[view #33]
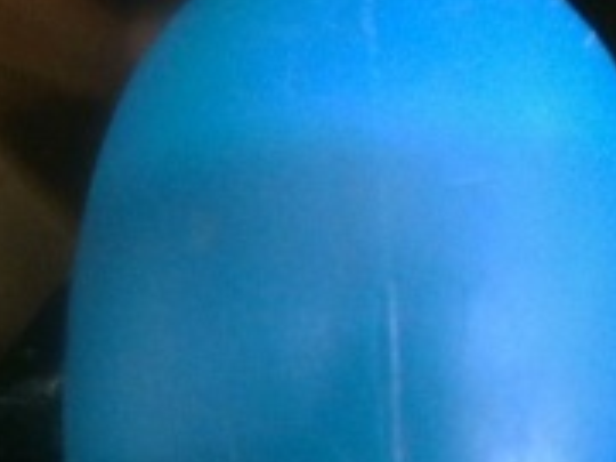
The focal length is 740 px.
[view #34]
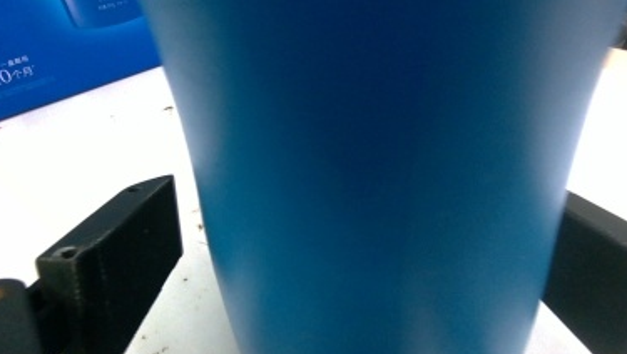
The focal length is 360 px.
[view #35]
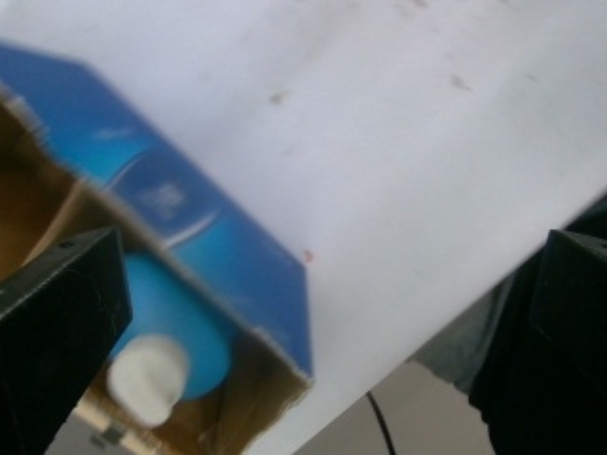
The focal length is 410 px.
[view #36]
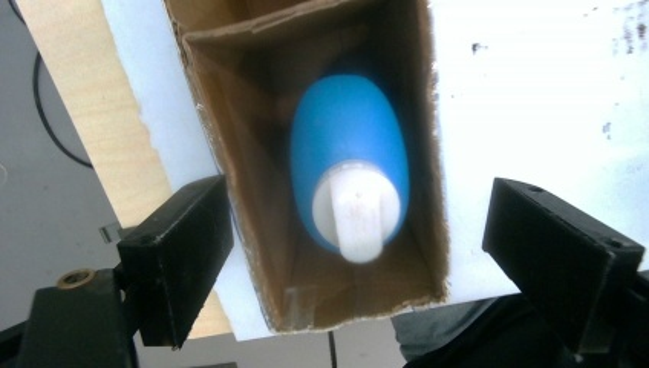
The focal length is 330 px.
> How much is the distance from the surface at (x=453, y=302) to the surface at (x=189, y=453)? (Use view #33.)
Just about 2.5cm.
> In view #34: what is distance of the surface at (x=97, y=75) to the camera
Depth: 29.9cm.
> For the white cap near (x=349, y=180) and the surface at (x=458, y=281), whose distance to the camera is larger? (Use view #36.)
the surface at (x=458, y=281)
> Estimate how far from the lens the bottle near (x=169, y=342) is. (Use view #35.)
Somewhere near 18.7cm.
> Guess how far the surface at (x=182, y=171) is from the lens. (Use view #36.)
It's about 32.8cm away.
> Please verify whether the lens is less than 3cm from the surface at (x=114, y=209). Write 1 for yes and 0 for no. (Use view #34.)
0
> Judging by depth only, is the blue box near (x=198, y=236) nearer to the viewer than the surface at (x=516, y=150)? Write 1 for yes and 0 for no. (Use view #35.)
1
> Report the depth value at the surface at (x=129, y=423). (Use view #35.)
About 22.3cm from the camera.
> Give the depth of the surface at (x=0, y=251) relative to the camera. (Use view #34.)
Its depth is about 16.9cm.
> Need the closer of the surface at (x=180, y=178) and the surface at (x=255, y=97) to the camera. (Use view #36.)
Closer: the surface at (x=255, y=97)
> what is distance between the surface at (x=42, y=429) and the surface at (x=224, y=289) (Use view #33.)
That's roughly 2.7cm.
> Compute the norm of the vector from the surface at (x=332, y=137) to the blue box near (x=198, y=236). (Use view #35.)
roughly 15.6cm
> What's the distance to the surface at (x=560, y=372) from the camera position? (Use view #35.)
Approximately 40.9cm.
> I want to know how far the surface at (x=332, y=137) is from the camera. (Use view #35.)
Close to 33.6cm.
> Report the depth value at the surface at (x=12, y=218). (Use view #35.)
I'd say 26.8cm.
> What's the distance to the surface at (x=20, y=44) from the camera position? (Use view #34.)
Depth: 25.8cm.
